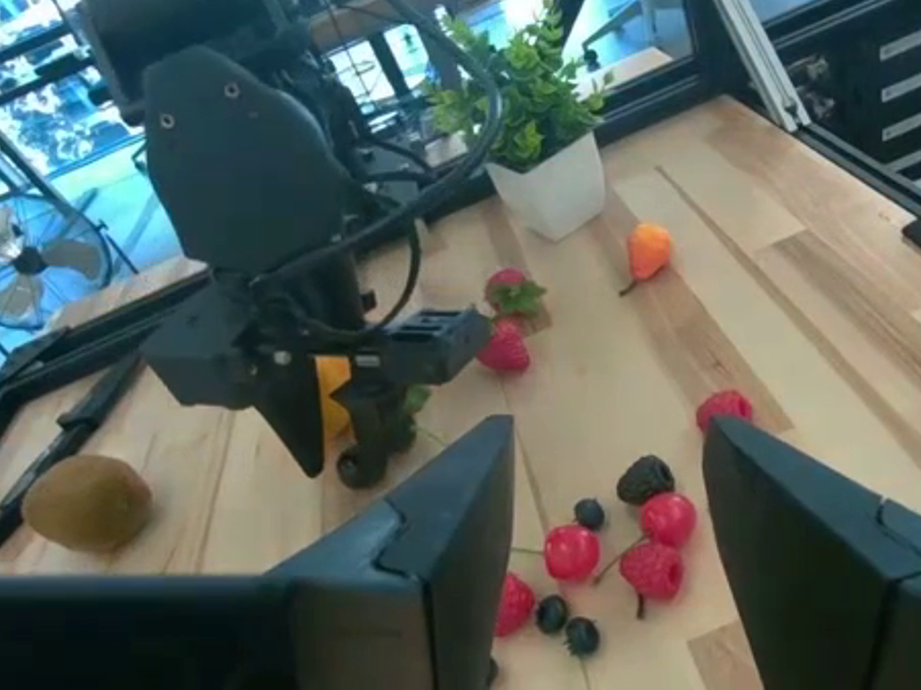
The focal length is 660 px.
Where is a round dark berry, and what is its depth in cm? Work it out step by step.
Pixel: (648, 476)
Endpoints: (618, 491), (668, 469)
Apparent size = sqrt((668 - 618)^2 + (491 - 469)^2) = 55 px
True size: about 2.6 cm
Depth = focal length * true size / apparent size = 660 * 2.6 / 55 = 31.2 cm
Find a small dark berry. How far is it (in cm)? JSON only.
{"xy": [580, 629], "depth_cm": 26.9}
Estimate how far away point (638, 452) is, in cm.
34.0
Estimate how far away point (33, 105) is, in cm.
348.4
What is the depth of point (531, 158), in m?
0.458
